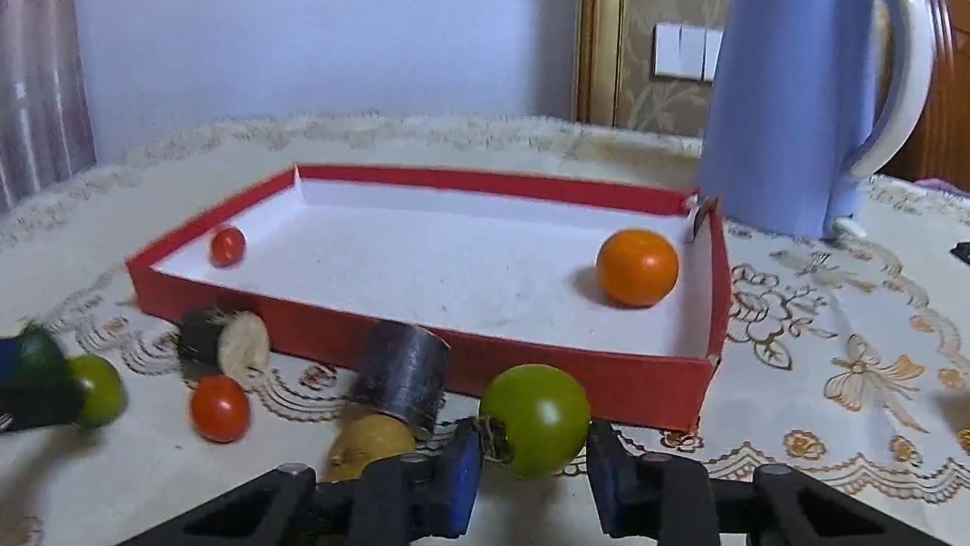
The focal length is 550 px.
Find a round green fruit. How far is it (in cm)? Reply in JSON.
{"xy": [536, 420], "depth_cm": 13.1}
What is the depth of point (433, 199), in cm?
38.6
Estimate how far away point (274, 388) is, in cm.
22.3
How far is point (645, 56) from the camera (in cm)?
85.3
